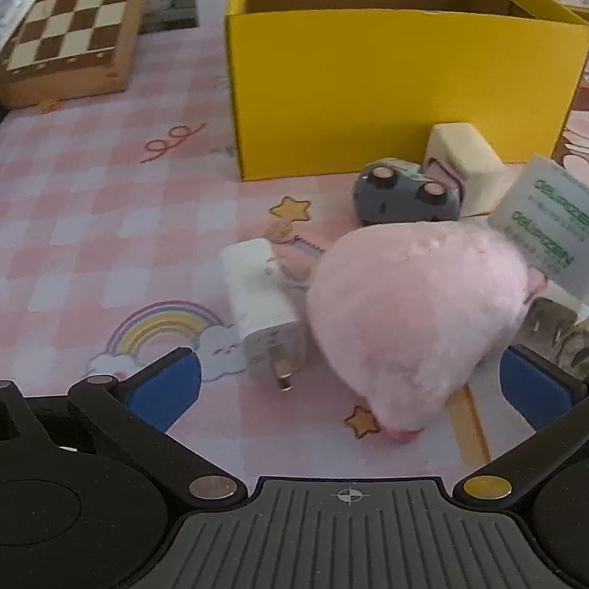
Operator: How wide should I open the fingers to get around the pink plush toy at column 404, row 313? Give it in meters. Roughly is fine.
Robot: 0.09 m.
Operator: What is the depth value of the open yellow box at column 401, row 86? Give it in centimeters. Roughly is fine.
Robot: 28 cm.
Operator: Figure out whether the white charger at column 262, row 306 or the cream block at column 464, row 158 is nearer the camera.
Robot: The white charger.
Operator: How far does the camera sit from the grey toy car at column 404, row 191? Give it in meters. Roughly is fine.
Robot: 0.25 m.
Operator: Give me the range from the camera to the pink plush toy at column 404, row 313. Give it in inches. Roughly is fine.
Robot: 7 in.
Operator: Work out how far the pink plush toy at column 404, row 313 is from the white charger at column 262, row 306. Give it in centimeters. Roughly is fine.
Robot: 6 cm.
